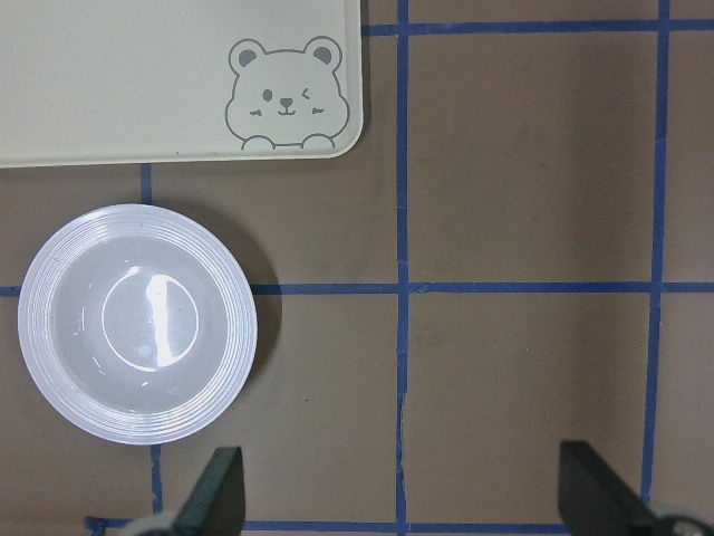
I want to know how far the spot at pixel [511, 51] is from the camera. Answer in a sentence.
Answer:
The distance between the lens and the spot at pixel [511, 51] is 47.5 cm.
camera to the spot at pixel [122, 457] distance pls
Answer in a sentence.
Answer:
The spot at pixel [122, 457] sits 52.0 cm from the camera.
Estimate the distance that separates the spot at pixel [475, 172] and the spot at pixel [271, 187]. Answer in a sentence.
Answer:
The spot at pixel [475, 172] and the spot at pixel [271, 187] are 19.3 cm apart.
